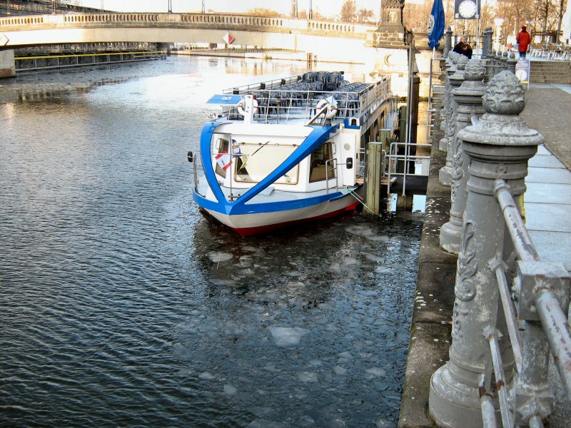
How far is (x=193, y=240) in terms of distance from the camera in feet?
54.9

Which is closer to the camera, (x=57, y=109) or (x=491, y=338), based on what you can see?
(x=491, y=338)

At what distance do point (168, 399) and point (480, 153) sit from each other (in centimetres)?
686

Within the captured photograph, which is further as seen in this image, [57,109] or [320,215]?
[57,109]

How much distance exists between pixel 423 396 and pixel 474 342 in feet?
2.63

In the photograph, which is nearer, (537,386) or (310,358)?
(537,386)

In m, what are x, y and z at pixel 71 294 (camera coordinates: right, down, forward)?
(-3.95, 1.48, 13.09)

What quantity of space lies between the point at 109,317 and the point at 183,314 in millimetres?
1248

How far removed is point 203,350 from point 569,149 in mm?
7839

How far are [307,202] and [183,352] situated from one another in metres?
7.43

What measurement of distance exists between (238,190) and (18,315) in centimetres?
692

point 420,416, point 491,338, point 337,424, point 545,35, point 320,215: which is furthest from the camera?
point 545,35

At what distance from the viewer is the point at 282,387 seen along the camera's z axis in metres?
9.67

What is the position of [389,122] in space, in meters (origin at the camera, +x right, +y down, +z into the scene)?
(4.26, -3.76, 29.11)

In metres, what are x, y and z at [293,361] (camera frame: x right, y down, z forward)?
(0.12, 2.18, 10.47)

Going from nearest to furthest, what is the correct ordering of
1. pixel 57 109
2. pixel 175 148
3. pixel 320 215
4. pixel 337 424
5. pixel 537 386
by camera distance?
pixel 537 386 → pixel 337 424 → pixel 320 215 → pixel 175 148 → pixel 57 109

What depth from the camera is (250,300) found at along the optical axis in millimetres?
13008

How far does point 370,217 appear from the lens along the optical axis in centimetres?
1891

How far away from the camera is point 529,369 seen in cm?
269

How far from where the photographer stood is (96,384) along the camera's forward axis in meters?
9.82

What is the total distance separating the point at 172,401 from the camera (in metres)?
9.34

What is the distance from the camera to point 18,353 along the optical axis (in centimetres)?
1070

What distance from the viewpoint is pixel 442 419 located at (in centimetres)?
425
